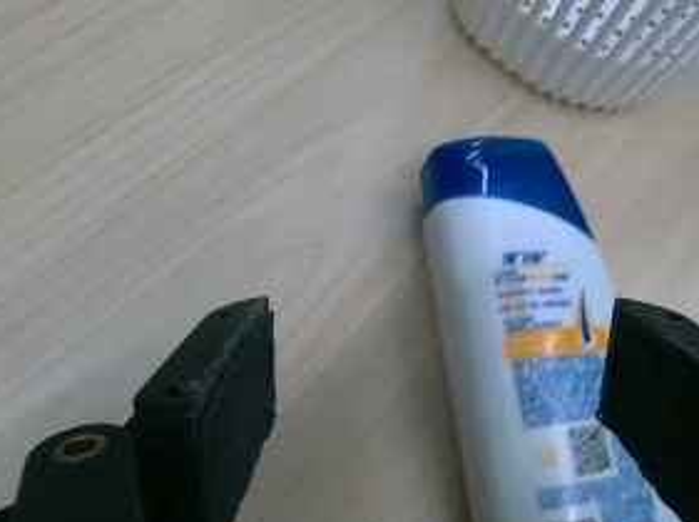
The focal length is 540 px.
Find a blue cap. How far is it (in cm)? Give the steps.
Position in the image: (486, 167)
Opposite edges: (424, 168), (570, 188)
Size in pixels = sqrt((570 - 424)**2 + (188 - 168)**2) = 147 px
Actual size ~ 4.6 cm
Distance from the camera = focal length * actual size / size in pixels = 540 * 4.6 / 147 = 16.9 cm
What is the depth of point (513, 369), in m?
0.14
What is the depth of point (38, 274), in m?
0.17
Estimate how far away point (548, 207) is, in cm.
16.2
